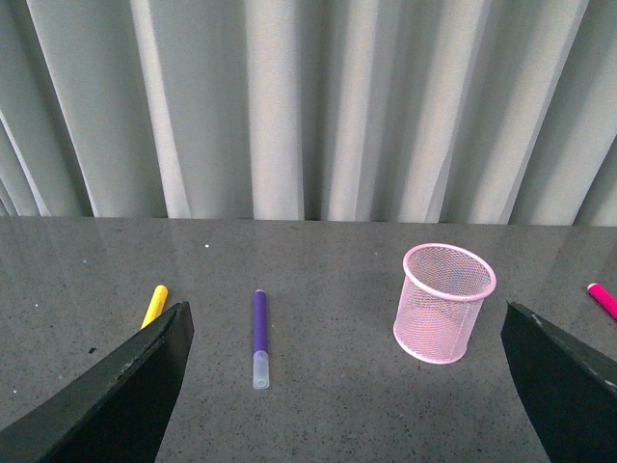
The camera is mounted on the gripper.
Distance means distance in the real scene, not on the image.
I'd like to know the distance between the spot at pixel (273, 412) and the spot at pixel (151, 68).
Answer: 0.461 metres.
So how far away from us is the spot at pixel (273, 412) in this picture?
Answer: 0.347 metres.
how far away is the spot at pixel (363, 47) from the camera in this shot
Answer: 0.514 metres.
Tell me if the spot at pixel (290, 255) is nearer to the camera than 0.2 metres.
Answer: No.
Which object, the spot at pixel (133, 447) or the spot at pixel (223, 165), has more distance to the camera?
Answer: The spot at pixel (223, 165).
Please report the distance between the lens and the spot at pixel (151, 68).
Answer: 0.519 metres.
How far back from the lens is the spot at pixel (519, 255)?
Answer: 0.595 metres.
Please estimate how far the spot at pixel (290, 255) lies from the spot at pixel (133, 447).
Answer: 0.498 metres.
